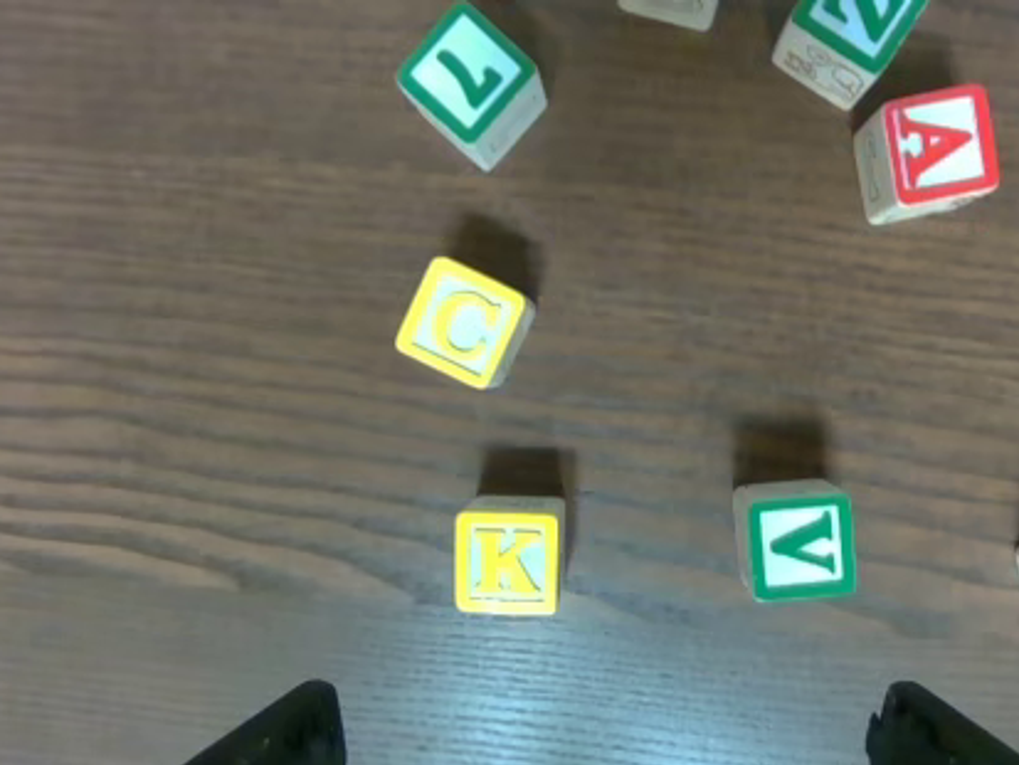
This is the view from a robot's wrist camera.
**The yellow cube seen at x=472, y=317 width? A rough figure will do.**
about 3 centimetres

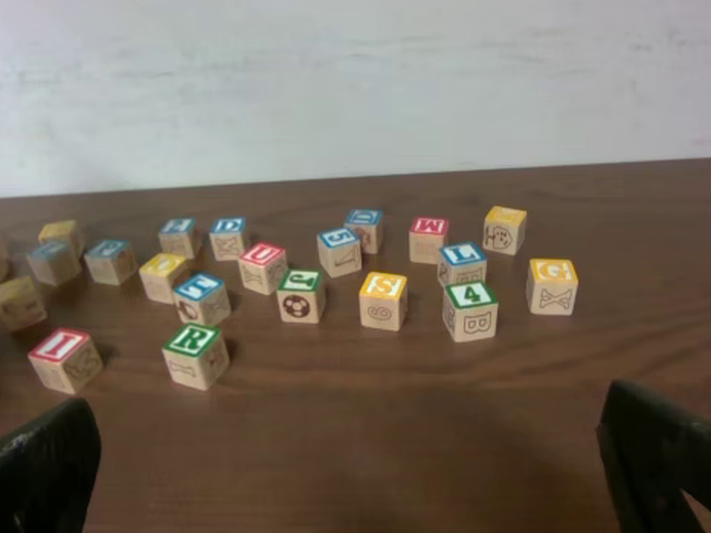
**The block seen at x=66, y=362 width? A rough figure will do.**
about 4 centimetres

